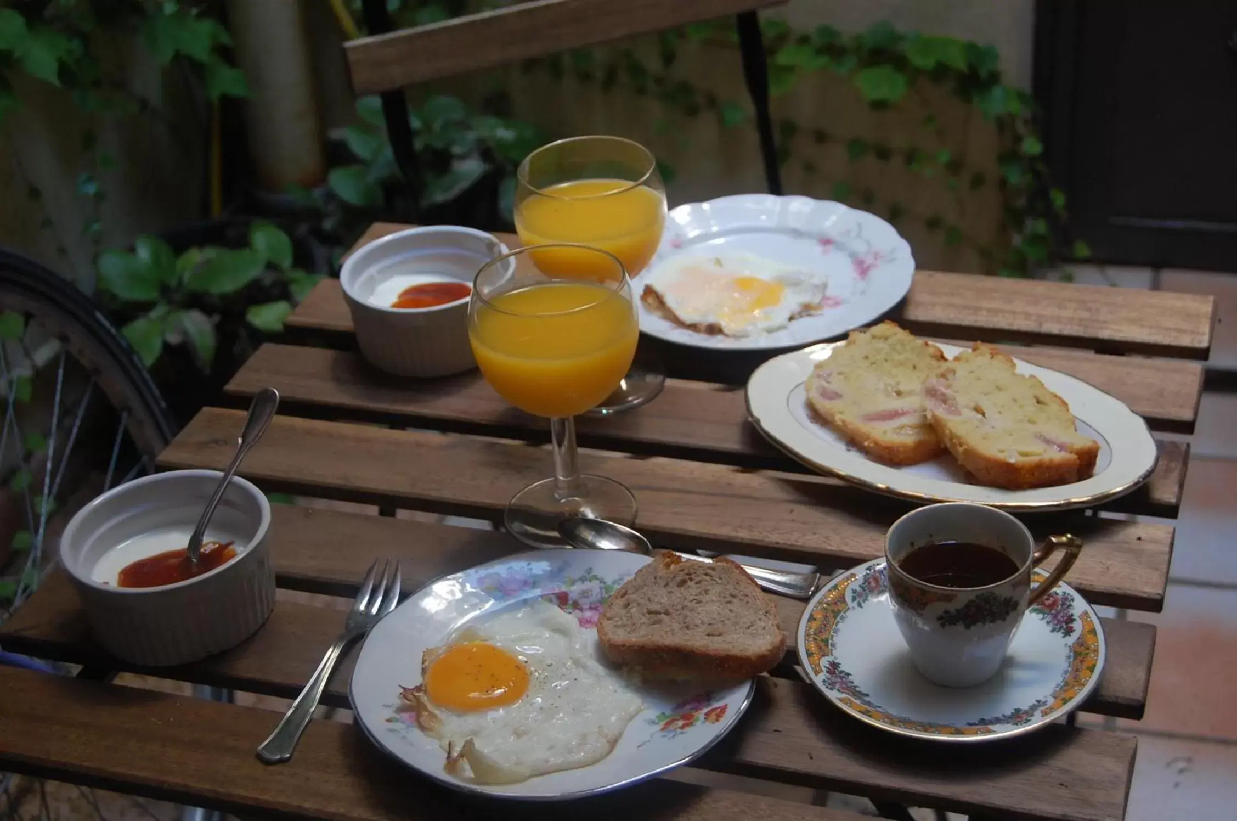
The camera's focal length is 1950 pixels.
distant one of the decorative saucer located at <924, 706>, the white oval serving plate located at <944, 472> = white oval serving plate
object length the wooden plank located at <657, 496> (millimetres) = 553
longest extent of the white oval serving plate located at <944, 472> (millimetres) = 222
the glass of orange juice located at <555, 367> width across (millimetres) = 79
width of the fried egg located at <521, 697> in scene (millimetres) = 111
